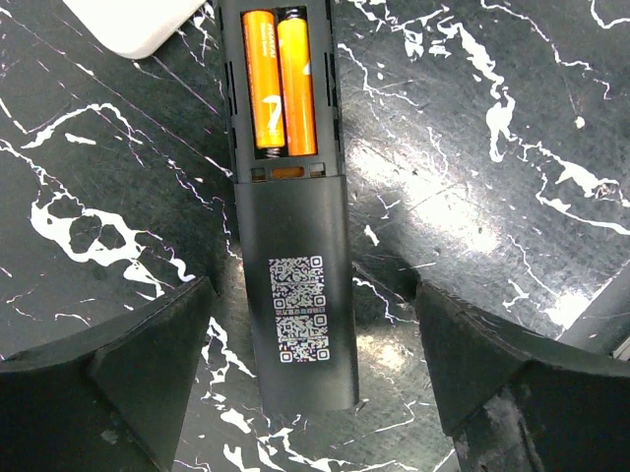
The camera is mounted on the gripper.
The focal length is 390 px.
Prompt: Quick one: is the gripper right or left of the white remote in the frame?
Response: right

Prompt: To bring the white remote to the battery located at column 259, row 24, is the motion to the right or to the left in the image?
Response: right

